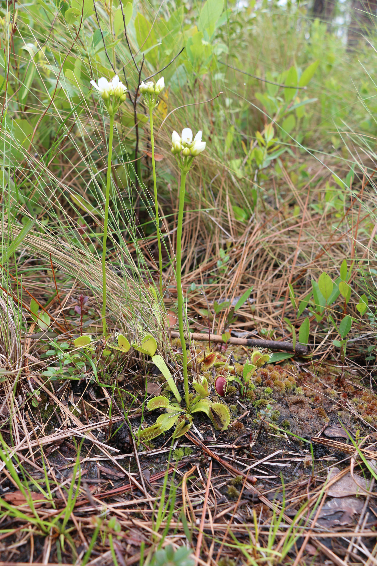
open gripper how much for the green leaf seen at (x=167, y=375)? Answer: 0.7 centimeters
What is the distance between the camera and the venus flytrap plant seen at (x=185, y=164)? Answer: 31.8 centimeters
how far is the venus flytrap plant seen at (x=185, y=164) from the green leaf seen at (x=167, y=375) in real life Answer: 19.0 centimeters
